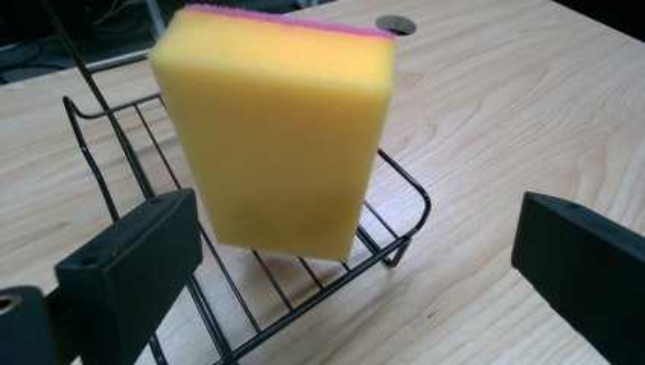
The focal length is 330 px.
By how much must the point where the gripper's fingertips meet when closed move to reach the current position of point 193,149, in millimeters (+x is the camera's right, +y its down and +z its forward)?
(-55, -19, 3)

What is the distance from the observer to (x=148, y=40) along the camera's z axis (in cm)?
143.9

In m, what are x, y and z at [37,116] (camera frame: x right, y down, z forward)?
(-0.236, -0.055, 0.271)

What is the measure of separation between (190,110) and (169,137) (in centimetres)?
18.3

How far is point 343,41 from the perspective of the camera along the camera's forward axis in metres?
0.10

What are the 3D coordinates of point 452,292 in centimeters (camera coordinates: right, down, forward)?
(8.0, 6.8, 20.2)

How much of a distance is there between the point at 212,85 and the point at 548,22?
502 millimetres

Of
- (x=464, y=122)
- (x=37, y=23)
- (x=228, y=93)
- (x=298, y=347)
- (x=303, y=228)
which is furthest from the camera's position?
(x=37, y=23)

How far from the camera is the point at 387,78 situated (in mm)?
93

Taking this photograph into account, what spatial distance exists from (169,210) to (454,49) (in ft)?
1.25

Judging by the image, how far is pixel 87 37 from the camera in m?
1.41

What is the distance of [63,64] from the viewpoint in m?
1.36

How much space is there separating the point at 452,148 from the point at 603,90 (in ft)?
0.67

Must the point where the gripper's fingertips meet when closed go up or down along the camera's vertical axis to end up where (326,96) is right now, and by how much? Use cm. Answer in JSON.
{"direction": "up", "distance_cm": 3.2}

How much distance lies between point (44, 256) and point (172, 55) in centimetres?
18.6

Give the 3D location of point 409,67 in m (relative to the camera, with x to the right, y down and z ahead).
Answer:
(0.091, -0.121, 0.345)

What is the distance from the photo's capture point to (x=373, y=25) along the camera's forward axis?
396mm

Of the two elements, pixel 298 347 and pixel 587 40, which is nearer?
pixel 298 347

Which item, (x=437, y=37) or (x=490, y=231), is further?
(x=437, y=37)

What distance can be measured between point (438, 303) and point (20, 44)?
1.97 m

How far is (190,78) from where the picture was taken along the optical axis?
9.4 centimetres

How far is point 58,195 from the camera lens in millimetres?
226

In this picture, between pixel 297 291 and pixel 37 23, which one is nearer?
pixel 297 291

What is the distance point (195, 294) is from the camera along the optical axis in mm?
189

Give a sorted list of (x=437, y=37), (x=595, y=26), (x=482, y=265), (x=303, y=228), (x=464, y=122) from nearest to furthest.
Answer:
(x=303, y=228)
(x=482, y=265)
(x=464, y=122)
(x=437, y=37)
(x=595, y=26)

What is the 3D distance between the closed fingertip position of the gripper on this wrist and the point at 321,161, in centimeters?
1.8

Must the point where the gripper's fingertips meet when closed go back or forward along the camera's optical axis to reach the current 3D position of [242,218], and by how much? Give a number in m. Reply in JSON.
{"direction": "forward", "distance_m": 0.035}
